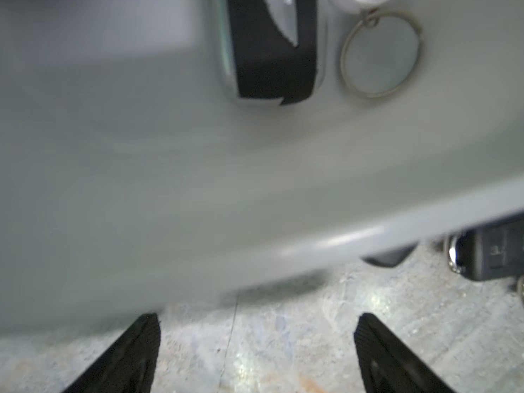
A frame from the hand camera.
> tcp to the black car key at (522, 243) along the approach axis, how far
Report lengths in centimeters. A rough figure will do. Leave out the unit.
2
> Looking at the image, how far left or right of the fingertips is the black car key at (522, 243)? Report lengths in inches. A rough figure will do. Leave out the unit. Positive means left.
-5
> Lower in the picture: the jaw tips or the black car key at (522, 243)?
the jaw tips
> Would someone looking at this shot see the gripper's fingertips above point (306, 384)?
yes
